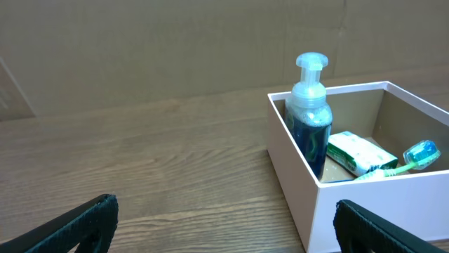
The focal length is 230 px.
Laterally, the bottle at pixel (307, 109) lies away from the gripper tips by 0.101 metres right.
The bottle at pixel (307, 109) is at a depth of 0.279 metres.
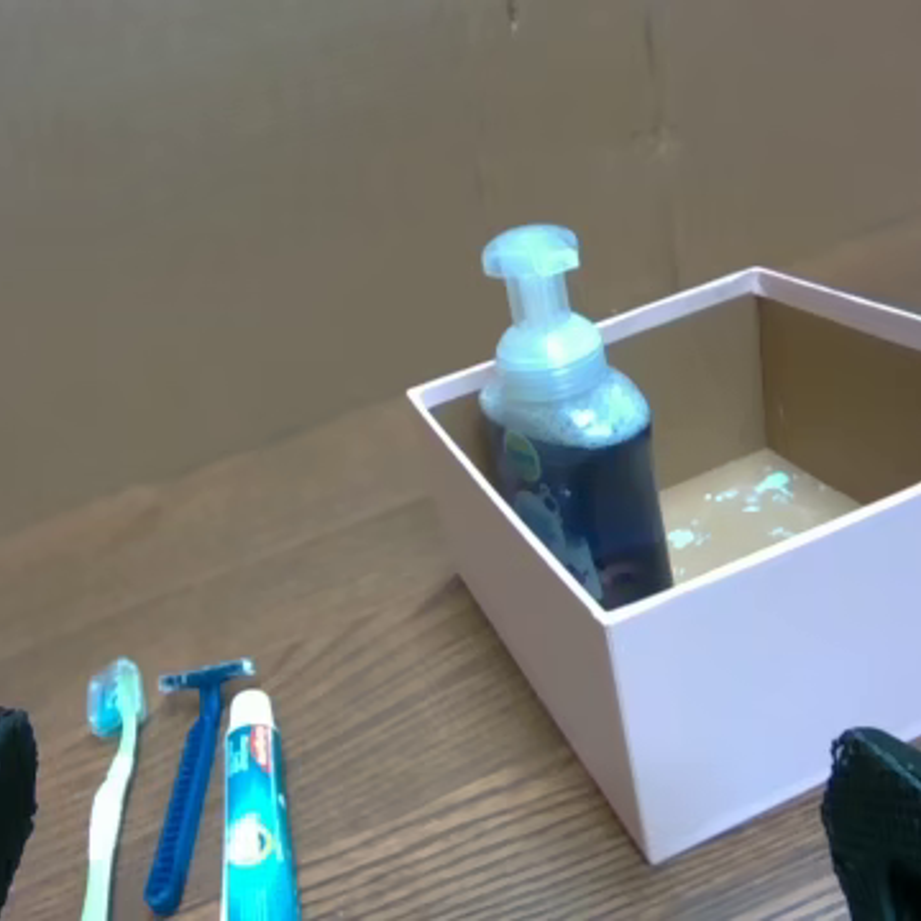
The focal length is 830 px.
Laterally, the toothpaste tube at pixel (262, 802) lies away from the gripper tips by 0.059 metres left.
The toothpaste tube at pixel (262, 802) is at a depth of 0.297 metres.
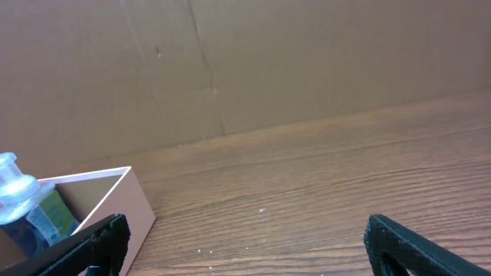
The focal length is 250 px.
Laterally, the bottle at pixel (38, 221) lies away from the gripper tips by 0.281 metres left.
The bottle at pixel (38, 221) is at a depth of 0.336 metres.
